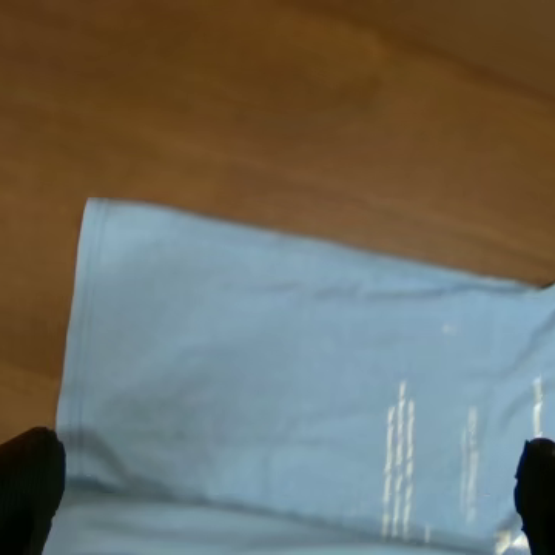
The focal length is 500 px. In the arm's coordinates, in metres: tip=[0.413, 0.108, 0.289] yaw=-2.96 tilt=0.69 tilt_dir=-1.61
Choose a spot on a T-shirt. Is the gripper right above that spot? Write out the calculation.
T-shirt: at (315, 384)
Spot straight below the gripper: (220, 405)
Error right in the picture ≈ 0.073 m
Error up in the picture ≈ 0.016 m
Picture right, in the arm's axes = (cos(yaw), sin(yaw)) = (cos(-2.96), sin(-2.96)) = (-0.984, -0.181)
Picture up, in the arm's axes = (-sin(yaw), cos(yaw)) = (0.181, -0.984)
Move = error right × picture right + error up × picture up = 0.073 × (-0.984, -0.181) + 0.016 × (0.181, -0.984) = (-0.069, -0.029) m
Target = tip + move = (0.413, 0.108) + (-0.069, -0.029) = (0.344, 0.079) m
Length of the move = √((-0.069)² + (-0.029)²) = 0.075 m
Lined up (within 0.02 m)? 0.075 ≥ 0.02, so no
